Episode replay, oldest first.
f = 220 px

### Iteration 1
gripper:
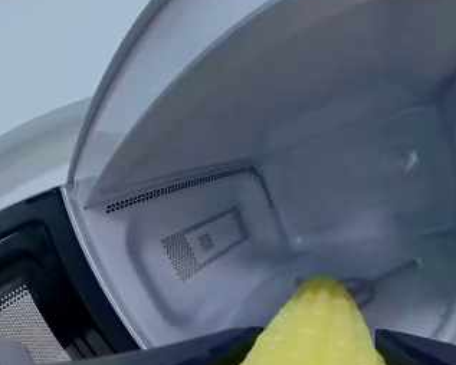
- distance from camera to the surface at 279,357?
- 59 millimeters.

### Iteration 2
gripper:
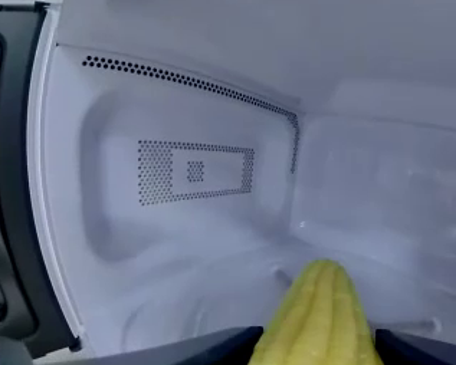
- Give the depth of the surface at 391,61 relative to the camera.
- 121 millimeters.
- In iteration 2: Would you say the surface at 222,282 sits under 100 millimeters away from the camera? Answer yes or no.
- No.

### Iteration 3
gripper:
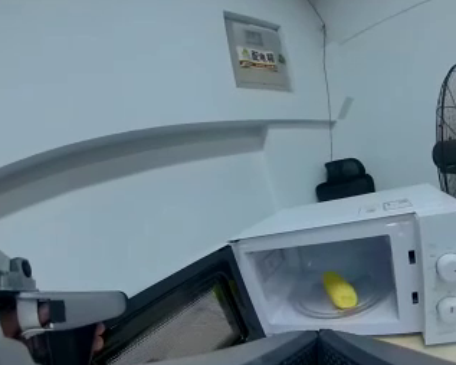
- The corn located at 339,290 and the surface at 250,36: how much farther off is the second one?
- 1080 millimeters.
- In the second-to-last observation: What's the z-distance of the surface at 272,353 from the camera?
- 64 millimeters.
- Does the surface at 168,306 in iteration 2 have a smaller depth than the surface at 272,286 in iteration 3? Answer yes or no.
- Yes.
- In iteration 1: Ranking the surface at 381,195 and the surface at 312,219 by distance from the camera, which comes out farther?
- The surface at 312,219.
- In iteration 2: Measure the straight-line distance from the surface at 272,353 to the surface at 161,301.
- 131 millimeters.
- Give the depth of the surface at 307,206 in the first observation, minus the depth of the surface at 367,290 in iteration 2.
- 187 millimeters.
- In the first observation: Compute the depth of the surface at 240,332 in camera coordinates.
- 78 millimeters.
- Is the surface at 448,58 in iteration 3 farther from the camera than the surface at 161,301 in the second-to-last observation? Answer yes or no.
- Yes.
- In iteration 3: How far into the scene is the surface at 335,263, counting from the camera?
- 561 millimeters.
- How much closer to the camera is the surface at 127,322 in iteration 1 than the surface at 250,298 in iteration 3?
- 228 millimeters.
